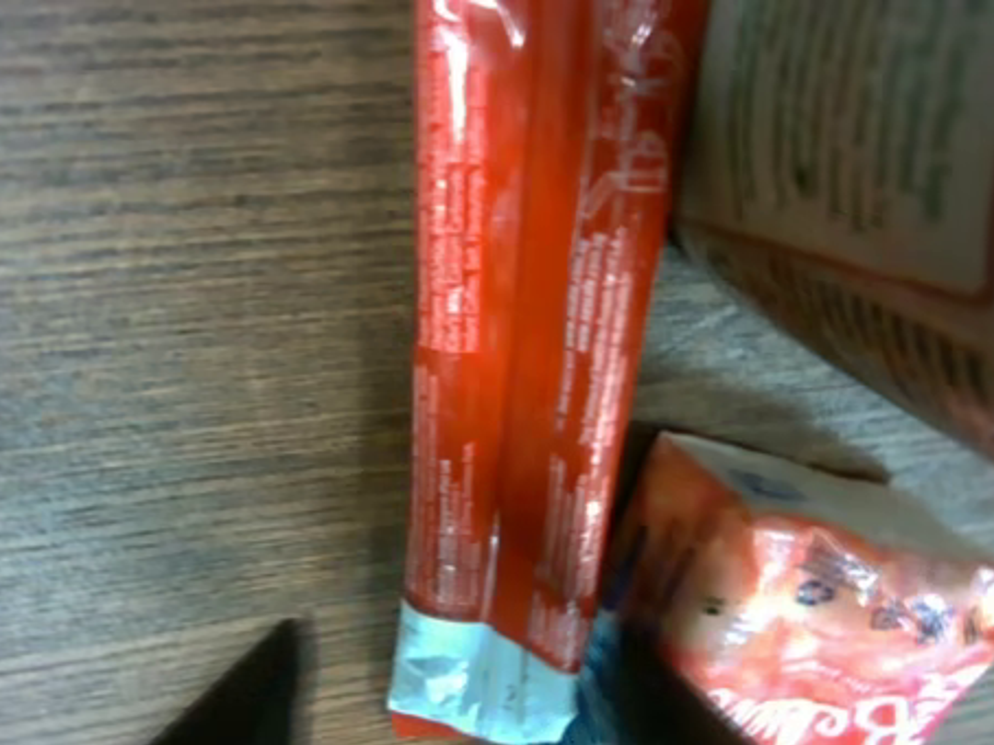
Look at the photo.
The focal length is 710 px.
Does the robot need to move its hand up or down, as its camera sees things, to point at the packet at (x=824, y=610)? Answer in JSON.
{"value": "up"}
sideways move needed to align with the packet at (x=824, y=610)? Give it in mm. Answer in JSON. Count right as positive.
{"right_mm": 45}
